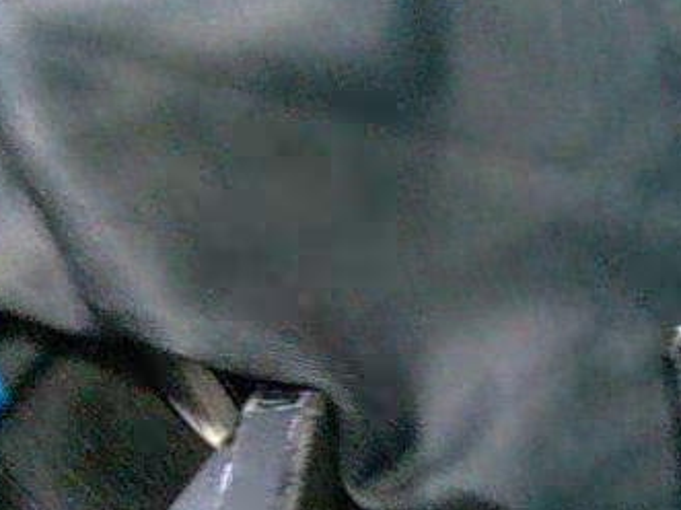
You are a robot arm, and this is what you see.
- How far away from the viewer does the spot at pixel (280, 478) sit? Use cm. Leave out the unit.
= 8.0
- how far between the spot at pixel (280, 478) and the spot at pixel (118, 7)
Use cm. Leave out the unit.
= 5.5
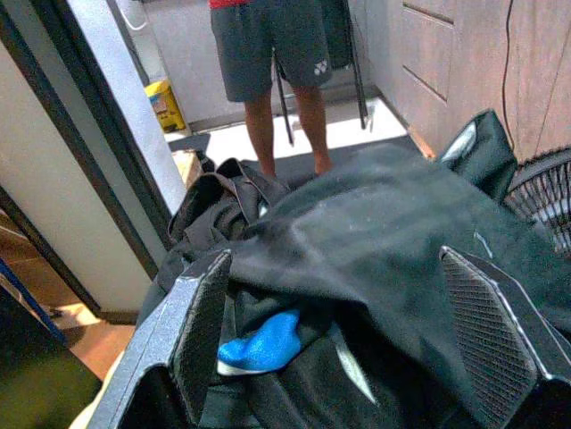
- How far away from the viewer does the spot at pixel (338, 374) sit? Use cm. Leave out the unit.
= 16.7
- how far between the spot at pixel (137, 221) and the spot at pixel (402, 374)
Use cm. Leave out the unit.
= 90.4
